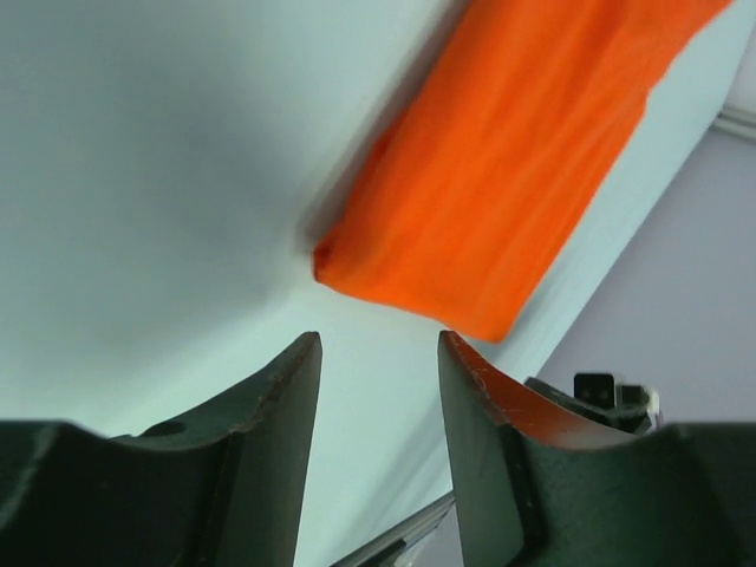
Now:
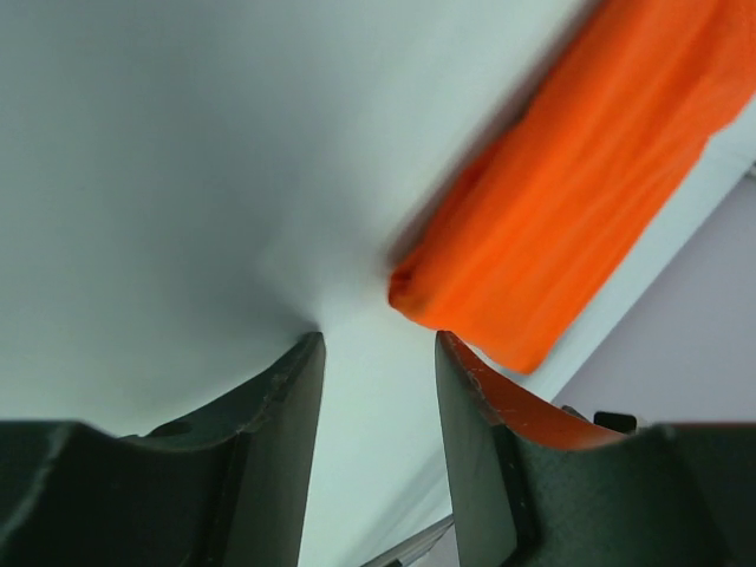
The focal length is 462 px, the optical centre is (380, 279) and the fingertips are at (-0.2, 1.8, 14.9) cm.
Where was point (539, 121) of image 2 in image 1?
[439, 88]
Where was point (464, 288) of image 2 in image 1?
[390, 257]
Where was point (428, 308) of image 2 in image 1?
[356, 281]
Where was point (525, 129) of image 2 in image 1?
[426, 97]
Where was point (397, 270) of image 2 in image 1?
[319, 245]
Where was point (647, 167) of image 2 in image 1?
[582, 124]
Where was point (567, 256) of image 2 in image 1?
[509, 220]
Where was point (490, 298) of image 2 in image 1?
[426, 266]
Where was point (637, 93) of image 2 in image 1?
[548, 51]
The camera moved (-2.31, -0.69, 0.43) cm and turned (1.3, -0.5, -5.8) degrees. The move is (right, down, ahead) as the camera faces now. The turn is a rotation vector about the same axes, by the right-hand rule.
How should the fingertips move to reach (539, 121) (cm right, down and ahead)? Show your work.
Match in image 1: (439, 88)
Lens distortion: small
With the camera's turn undone = (439, 88) rotated by (-1.3, 0.5, 5.8) degrees = (461, 107)
Parallax in x = 461 − 539 = -78 px
Pixels from centre = 461 − 380 = 81 px
Depth = (focal length × move right − pixels from centre × move ahead) / parallax = (462 × (-2.31) − 81 × 0.43) / (-78) = (-1067.22 − 34.83) / (-78) = -1102.05 / (-78) = 14.1 cm
Right of the camera = (x − centre x) × depth / focal length = (539 − 380) × 14.1 / 462 = 4.9 cm
Down from the camera = (y − centre y) × depth / focal length = (121 − 279) × 14.1 / 462 = -4.8 cm
Offset = (right, down, depth) − fingertips = (4.9, -4.8, 14.1) − (-0.2, 1.8, 14.9) = (5.1, -6.6, -0.8) cm
Between the fingers? no
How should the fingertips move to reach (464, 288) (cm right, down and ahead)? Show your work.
Match in image 1: (390, 257)
Lens distortion: small
With the camera's turn undone = (390, 257) rotated by (-1.3, 0.5, 5.8) degrees = (396, 269)
Parallax in x = 396 − 464 = -68 px
Pixels from centre = 396 − 380 = 16 px
Depth = (focal length × move right − pixels from centre × move ahead) / parallax = (462 × (-2.31) − 16 × 0.43) / (-68) = (-1067.22 − 6.88) / (-68) = -1074.1 / (-68) = 15.8 cm
Right of the camera = (x − centre x) × depth / focal length = (464 − 380) × 15.8 / 462 = 2.9 cm
Down from the camera = (y − centre y) × depth / focal length = (288 − 279) × 15.8 / 462 = 0.3 cm
Offset = (right, down, depth) − fingertips = (2.9, 0.3, 15.8) − (-0.2, 1.8, 14.9) = (3.1, -1.5, 0.9) cm
Between the fingers? no
